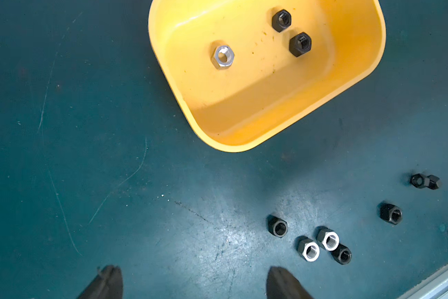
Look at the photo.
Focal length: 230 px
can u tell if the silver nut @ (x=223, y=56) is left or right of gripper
right
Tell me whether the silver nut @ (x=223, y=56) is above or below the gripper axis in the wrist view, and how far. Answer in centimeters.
5.3 up
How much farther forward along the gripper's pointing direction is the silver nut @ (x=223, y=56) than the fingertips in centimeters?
23.7
